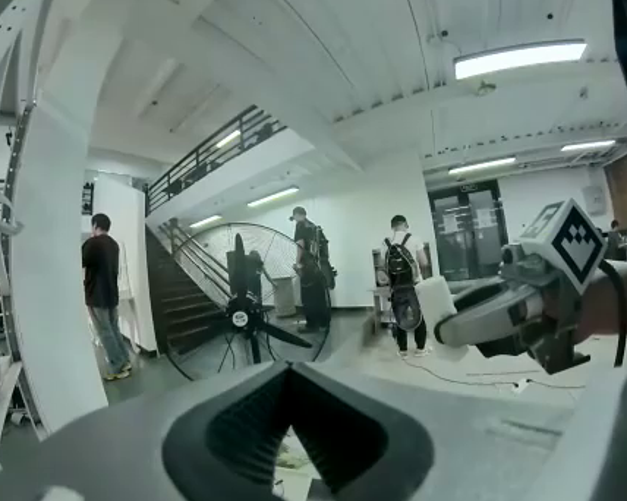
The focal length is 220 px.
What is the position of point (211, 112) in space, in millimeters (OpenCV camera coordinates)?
(-2643, -3760, 4974)

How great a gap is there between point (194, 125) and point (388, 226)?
594.5 cm

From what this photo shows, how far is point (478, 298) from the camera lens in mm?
229

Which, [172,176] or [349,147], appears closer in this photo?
[349,147]

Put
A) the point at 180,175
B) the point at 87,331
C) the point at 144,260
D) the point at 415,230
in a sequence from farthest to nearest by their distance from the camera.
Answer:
the point at 180,175 → the point at 415,230 → the point at 144,260 → the point at 87,331

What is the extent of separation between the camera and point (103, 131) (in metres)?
3.656

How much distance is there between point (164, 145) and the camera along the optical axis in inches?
203.63

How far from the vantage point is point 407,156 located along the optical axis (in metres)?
3.270

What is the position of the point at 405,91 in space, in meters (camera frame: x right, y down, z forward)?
(0.994, -1.652, 1.979)

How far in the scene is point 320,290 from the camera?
2802mm

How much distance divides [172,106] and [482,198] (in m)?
7.952

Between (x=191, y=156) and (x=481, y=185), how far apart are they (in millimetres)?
6588

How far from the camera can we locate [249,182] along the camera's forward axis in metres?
3.312

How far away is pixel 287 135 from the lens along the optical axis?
272.0 centimetres

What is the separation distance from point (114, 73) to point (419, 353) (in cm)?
722.7

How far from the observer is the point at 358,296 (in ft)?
11.830

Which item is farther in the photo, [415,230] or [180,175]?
[180,175]

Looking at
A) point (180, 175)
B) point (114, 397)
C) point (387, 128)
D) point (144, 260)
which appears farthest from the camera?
point (180, 175)

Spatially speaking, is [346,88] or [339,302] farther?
[339,302]

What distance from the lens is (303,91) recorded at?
1.865 m

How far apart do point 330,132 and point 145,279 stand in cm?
274.3

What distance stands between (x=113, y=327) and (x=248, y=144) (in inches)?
127.81

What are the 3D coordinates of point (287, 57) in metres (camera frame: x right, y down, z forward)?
(-0.163, -1.545, 1.434)
